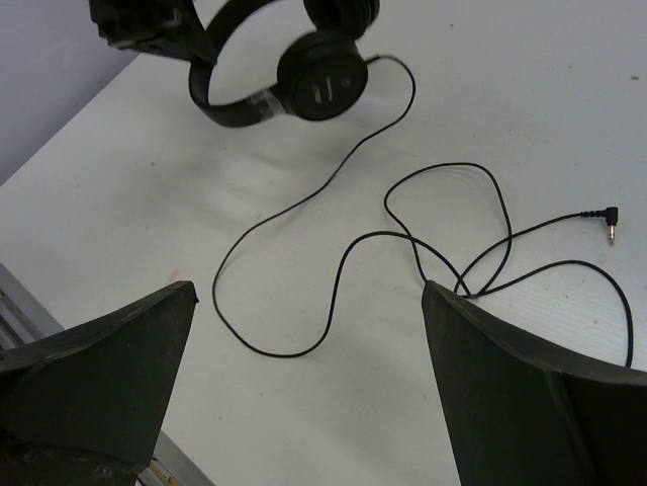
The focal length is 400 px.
how far sideways is the headphones seen at x=321, y=71 from the tool tip
Answer in cm. 0.3 right
